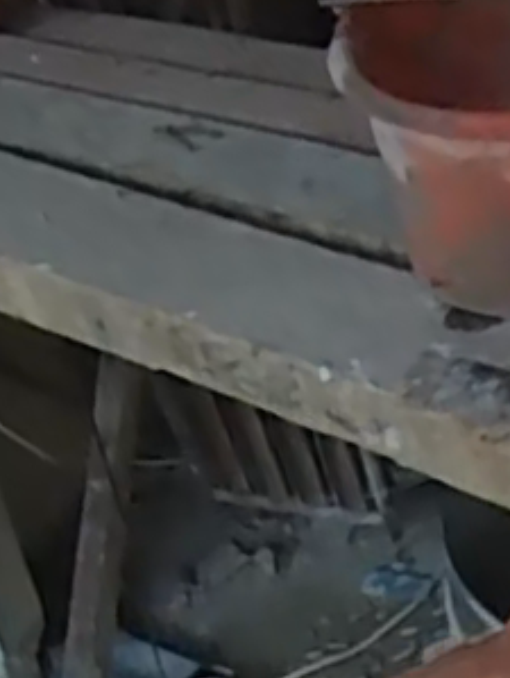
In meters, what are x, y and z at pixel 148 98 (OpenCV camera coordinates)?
(-0.095, -0.215, 1.177)

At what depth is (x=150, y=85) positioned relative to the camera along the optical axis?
1.197 m

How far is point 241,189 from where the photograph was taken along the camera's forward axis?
1.006 m

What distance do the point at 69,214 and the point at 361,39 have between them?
1.065ft

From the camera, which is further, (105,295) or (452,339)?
(105,295)

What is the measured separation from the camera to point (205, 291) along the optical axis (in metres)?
0.878

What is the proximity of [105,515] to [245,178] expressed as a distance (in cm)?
107.8

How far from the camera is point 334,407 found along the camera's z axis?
799 millimetres

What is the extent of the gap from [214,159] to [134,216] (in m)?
0.093

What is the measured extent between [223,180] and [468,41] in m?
0.264

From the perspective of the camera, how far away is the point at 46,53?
1303mm

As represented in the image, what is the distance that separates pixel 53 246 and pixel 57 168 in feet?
0.454

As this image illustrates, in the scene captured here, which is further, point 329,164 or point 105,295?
point 329,164

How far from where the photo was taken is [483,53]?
823 mm

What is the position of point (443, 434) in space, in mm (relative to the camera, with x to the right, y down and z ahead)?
(111, 56, 740)

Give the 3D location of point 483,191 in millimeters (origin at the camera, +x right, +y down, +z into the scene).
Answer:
(129, -83, 718)

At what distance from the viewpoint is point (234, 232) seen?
0.951 metres

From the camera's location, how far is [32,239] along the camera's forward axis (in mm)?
974

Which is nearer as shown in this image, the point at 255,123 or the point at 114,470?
the point at 255,123

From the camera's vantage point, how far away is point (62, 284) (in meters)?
0.924

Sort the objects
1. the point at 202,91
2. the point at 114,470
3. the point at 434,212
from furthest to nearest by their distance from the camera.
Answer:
the point at 114,470
the point at 202,91
the point at 434,212

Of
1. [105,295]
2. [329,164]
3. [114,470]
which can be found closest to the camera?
[105,295]

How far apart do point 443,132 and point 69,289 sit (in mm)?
339
